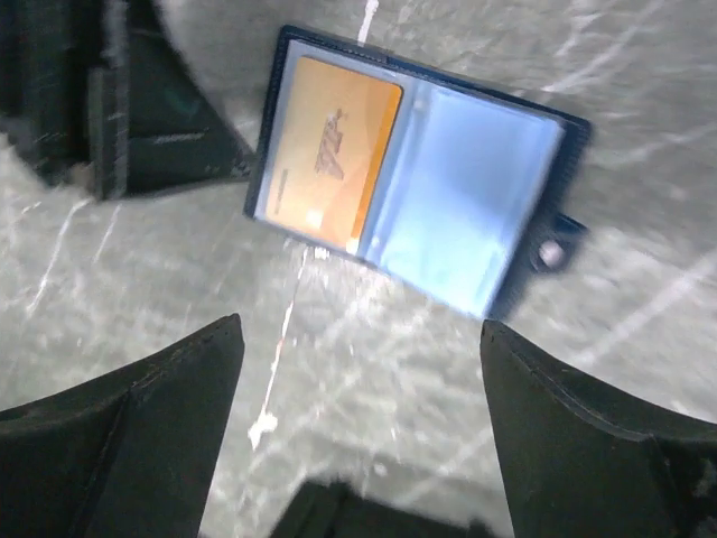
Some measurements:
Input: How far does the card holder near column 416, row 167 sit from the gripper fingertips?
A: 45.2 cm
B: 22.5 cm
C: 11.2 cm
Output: C
